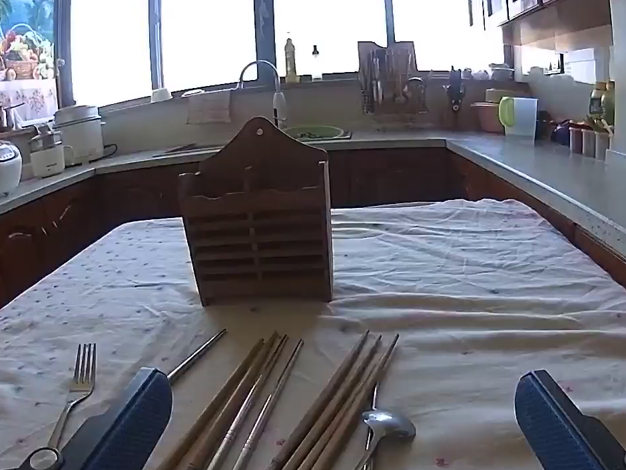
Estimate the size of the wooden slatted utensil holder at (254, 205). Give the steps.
Actual size ≈ 18.8 cm
Opposite edges: (251, 119), (258, 296)
Size in pixels = √((258 − 251)² + (296 − 119)²) = 177 px
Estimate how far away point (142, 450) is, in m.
0.081
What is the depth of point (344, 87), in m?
1.837
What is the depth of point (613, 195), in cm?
56.4
